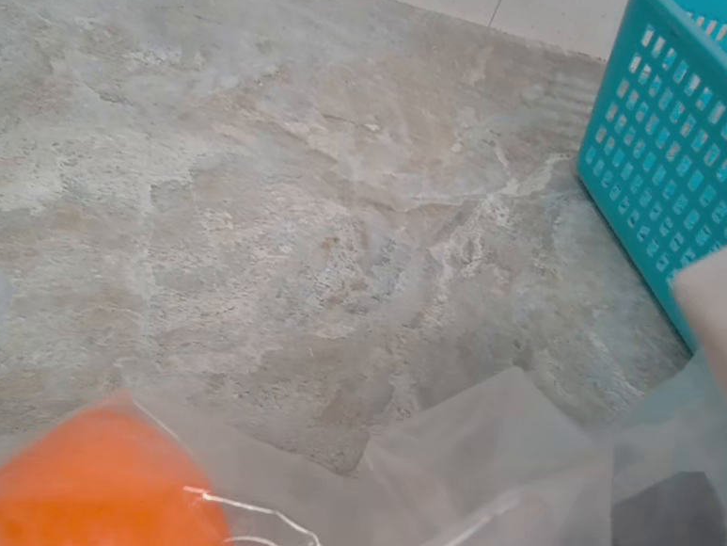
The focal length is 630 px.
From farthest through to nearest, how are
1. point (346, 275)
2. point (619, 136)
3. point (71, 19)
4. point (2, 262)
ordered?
1. point (619, 136)
2. point (71, 19)
3. point (346, 275)
4. point (2, 262)

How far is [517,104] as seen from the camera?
1.473 feet

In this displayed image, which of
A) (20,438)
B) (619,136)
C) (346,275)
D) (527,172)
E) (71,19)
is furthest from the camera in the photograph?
(527,172)

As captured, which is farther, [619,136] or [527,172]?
[527,172]

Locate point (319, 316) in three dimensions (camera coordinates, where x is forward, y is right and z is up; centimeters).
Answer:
(25.0, -1.8, -1.8)

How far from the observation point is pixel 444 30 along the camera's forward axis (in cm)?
49.0

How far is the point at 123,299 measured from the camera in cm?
22.3

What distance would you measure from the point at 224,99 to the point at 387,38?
0.16 meters

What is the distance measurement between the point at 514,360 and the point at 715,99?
0.463 feet

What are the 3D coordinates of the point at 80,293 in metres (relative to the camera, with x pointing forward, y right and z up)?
(0.219, -0.099, -0.008)

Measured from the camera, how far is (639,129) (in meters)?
0.34

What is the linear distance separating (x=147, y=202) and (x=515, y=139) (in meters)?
0.24

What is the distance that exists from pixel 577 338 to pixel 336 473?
14.8cm

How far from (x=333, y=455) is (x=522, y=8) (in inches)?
18.29

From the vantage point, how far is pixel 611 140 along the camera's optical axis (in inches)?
14.33

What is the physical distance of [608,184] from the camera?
0.37m

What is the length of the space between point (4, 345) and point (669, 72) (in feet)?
1.01

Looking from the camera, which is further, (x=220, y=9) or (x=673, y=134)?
(x=220, y=9)

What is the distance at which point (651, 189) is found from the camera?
0.34m

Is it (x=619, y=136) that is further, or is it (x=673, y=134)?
(x=619, y=136)

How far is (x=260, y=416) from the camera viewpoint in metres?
0.21

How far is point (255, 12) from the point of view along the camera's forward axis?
1.325 ft

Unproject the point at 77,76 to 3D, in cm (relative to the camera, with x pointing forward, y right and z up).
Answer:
(29.9, -13.3, 8.3)
